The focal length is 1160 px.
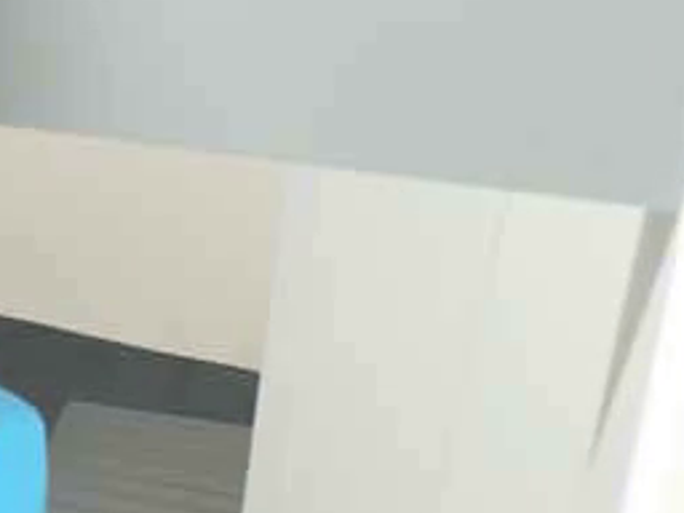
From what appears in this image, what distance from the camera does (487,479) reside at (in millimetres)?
318

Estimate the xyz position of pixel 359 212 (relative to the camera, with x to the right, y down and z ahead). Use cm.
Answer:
(0.6, -1.5, 40.4)

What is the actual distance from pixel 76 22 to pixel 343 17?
0.126 feet

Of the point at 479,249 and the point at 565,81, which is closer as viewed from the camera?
the point at 565,81

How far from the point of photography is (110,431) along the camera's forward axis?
0.685m

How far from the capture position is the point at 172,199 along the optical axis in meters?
1.033

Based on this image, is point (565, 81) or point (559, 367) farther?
point (559, 367)

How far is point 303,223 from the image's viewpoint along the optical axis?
1.492ft

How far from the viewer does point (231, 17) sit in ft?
0.535

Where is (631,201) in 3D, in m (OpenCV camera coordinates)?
(0.038, -0.007, 0.165)

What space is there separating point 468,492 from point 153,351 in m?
0.779

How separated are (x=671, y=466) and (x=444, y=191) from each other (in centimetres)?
18.6

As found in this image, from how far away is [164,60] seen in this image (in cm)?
16.6

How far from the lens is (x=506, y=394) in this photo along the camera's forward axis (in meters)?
0.310

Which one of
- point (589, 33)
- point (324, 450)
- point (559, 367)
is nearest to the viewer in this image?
point (589, 33)

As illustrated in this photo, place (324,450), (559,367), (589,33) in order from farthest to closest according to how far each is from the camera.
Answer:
(324,450) → (559,367) → (589,33)

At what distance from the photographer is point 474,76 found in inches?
6.40

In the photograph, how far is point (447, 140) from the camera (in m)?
0.166

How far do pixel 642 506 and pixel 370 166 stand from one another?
0.059 meters

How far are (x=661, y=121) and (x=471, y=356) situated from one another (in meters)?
0.171

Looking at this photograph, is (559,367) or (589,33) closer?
(589,33)

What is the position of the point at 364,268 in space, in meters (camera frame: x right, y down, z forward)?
(0.007, 0.004, 0.398)

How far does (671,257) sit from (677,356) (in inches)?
0.52
